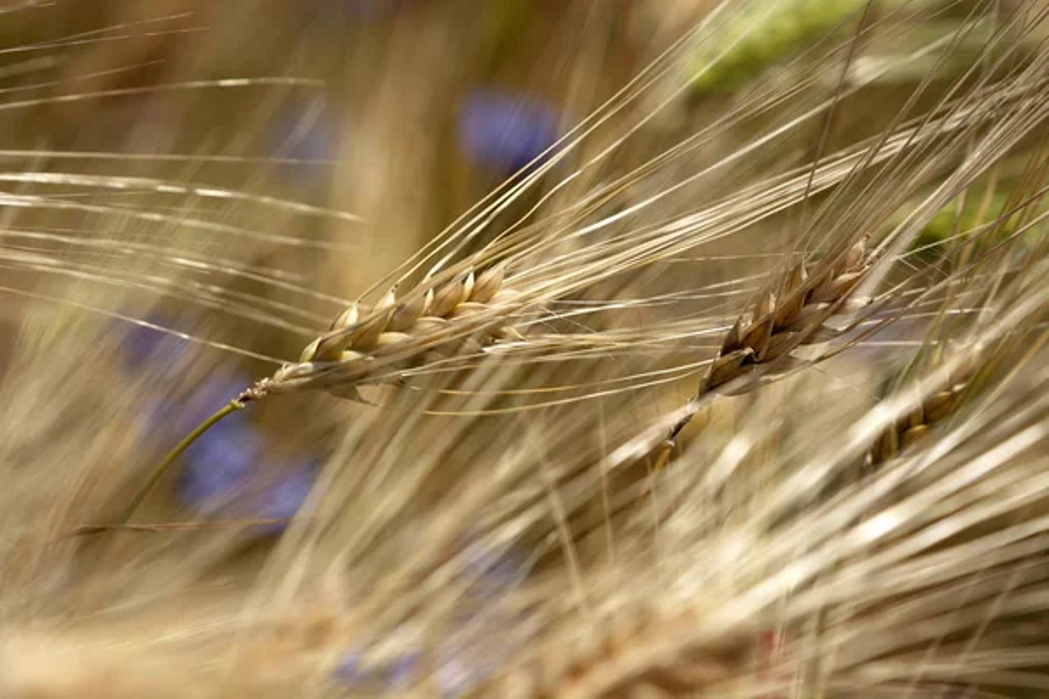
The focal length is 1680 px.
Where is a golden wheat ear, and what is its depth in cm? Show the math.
Pixel: (777, 329)
Edges: (656, 458), (864, 245)
Apparent size = sqrt((864 - 656)**2 + (458 - 245)**2) = 298 px
Real size ~ 6.6 cm
Distance = focal length * real size / apparent size = 1680 * 6.6 / 298 = 37.2 cm
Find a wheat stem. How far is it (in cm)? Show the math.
Pixel: (175, 455)
Edges: (116, 523), (235, 399)
Apparent size = sqrt((235 - 116)**2 + (523 - 399)**2) = 172 px
Real size ~ 3.9 cm
Distance = focal length * real size / apparent size = 1680 * 3.9 / 172 = 38.1 cm
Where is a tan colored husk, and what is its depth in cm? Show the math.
Pixel: (402, 334)
Edges: (242, 394), (514, 296)
Apparent size = sqrt((514 - 242)**2 + (394 - 296)**2) = 289 px
Real size ~ 6.7 cm
Distance = focal length * real size / apparent size = 1680 * 6.7 / 289 = 38.9 cm
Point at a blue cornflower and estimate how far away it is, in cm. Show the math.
Pixel: (506, 130)
Edges: (460, 124), (556, 133)
Apparent size = sqrt((556 - 460)**2 + (133 - 124)**2) = 96 px
Real size ~ 3.1 cm
Distance = focal length * real size / apparent size = 1680 * 3.1 / 96 = 54.2 cm
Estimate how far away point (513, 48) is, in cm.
55.4
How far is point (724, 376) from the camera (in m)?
0.377
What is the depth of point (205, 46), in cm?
55.5
